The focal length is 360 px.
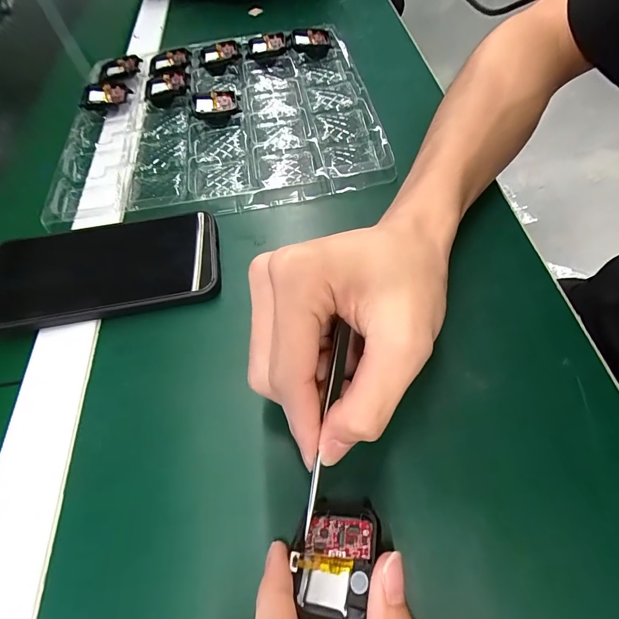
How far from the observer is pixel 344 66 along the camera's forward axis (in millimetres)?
378

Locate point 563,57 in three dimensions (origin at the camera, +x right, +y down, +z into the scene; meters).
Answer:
(0.198, -0.197, 0.281)

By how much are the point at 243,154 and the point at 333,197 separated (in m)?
0.099

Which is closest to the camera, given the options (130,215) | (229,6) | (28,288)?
(28,288)

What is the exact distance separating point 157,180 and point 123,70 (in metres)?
0.188

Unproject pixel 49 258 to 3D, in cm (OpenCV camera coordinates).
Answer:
(-18.7, -3.7, 25.9)

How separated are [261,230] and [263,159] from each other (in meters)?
0.079

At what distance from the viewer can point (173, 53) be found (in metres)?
0.405

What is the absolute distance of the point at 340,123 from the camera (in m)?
0.333

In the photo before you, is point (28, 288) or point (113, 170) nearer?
point (28, 288)

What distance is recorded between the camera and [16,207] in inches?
29.52

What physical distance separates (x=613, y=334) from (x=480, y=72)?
26.9 centimetres

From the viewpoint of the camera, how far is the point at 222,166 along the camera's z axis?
1.022ft

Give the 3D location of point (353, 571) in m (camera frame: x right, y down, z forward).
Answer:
(0.018, 0.106, 0.146)

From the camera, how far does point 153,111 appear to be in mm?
366

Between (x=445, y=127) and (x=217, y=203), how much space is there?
17.2 cm

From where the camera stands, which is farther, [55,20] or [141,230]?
[55,20]

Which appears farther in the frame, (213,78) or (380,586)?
(213,78)

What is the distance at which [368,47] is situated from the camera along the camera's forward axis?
41.2 cm

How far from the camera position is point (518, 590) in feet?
0.535

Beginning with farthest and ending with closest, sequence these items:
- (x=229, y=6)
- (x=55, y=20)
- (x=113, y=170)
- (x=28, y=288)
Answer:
(x=55, y=20)
(x=229, y=6)
(x=113, y=170)
(x=28, y=288)

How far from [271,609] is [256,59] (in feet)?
1.518

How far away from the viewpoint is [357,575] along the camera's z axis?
0.143 m
